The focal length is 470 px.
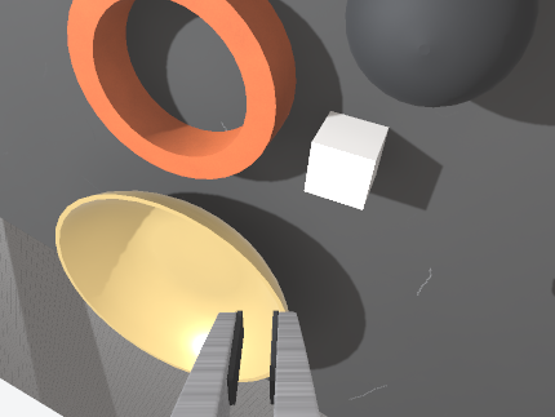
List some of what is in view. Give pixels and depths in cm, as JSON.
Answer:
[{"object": "bowl", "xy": [168, 275], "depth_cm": 34.0}, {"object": "ball", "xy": [442, 9], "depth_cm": 11.4}, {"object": "cube", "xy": [345, 159], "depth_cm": 19.0}]

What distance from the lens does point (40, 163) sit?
1.049 ft

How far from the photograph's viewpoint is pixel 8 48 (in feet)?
0.860

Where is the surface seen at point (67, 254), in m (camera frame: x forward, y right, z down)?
(0.312, -0.134, 0.029)

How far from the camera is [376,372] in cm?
32.6

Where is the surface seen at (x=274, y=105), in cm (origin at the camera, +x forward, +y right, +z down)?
(19.0, -0.1, -4.3)

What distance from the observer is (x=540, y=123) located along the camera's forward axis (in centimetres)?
17.7

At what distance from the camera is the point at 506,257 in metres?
0.225

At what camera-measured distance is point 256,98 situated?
191mm

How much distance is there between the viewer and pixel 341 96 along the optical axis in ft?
0.665

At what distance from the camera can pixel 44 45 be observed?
9.86 inches
